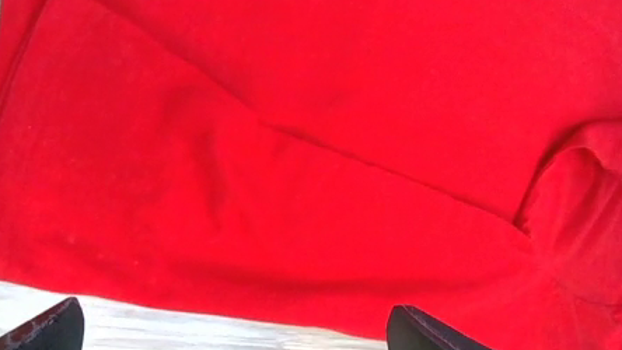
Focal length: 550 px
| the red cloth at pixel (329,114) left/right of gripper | right |
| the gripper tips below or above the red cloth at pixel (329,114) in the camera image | below |
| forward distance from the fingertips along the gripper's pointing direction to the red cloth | 0.183 metres |
